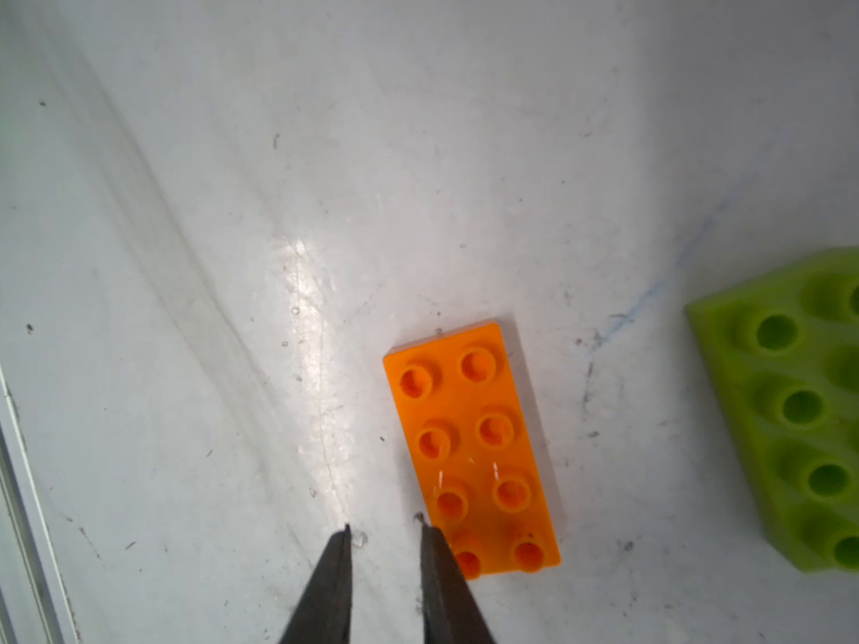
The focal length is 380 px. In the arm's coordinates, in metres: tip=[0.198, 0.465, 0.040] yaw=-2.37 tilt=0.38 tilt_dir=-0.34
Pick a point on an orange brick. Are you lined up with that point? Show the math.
Orange brick: at (452, 377)
Spot straight below the gripper: (403, 502)
Gap right in the image ≈ 0.014 m
Gap up in the image ≈ 0.041 m
Image right, in the arm's axes = (cos(yaw), sin(yaw)) = (cos(-2.37), sin(-2.37)) = (-0.717, -0.697)
Image up, in the arm's axes = (-sin(yaw), cos(yaw)) = (0.697, -0.717)
Move = gap right × image right + gap up × image up = 0.014 × (-0.717, -0.697) + 0.041 × (0.697, -0.717) = (0.019, -0.039) m
Target = tip + move = (0.198, 0.465) + (0.019, -0.039) = (0.217, 0.426) m
Length of the move = √(0.019² + (-0.039)²) = 0.043 m
Lined up (within 0.02 m)? 0.043 ≥ 0.02, so no
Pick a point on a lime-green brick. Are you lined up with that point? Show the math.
Lime-green brick: at (819, 377)
Spot straight below the gripper: (403, 502)
Gap right in the image ≈ 0.091 m
Gap up in the image ≈ 0.045 m
Image right, in the arm's axes = (cos(yaw), sin(yaw)) = (cos(-2.37), sin(-2.37)) = (-0.717, -0.697)
Image up, in the arm's axes = (-sin(yaw), cos(yaw)) = (0.697, -0.717)
Move = gap right × image right + gap up × image up = 0.091 × (-0.717, -0.697) + 0.045 × (0.697, -0.717) = (-0.034, -0.096) m
Target = tip + move = (0.198, 0.465) + (-0.034, -0.096) = (0.164, 0.369) m
Length of the move = √((-0.034)² + (-0.096)²) = 0.102 m
Lined up (within 0.02 m)? 0.102 ≥ 0.02, so no
